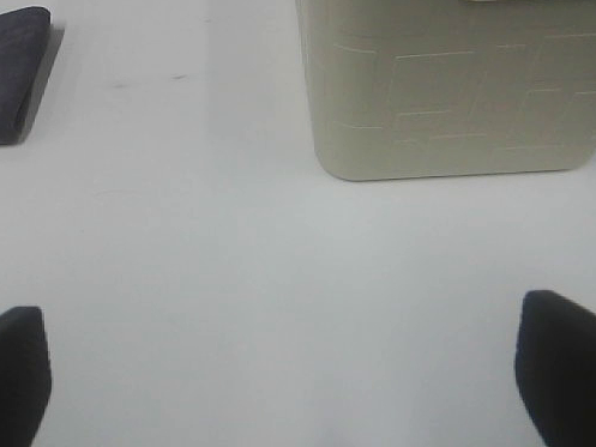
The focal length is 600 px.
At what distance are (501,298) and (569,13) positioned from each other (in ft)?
0.581

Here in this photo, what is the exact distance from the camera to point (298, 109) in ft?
1.642

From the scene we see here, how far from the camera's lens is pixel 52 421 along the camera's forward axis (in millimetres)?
349

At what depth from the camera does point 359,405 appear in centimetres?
35.6

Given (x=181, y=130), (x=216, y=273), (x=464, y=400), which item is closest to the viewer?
(x=464, y=400)

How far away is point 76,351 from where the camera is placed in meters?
0.373

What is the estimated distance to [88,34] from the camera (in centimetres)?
56.1

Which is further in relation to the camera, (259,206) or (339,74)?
(259,206)

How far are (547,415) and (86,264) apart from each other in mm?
351

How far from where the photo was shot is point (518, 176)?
17.98 inches

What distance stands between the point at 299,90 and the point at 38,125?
22.0cm

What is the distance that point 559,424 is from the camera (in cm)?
11.1

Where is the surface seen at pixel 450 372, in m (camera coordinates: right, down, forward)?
(0.090, 0.088, 0.368)

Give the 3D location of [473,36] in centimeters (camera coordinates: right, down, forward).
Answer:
(9.7, -10.3, 33.1)

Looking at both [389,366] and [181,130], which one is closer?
[389,366]

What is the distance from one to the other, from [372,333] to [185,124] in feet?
0.763

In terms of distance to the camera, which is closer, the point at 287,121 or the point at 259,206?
the point at 259,206

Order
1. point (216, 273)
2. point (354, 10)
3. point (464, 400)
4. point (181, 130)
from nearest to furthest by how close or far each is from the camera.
point (354, 10), point (464, 400), point (216, 273), point (181, 130)

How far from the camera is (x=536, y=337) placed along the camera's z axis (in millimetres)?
116

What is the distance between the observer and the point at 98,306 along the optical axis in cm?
39.2

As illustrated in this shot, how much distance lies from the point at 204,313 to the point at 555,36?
0.266 metres

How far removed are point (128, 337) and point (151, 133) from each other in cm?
17.9

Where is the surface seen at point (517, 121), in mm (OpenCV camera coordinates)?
(144, -67, 400)
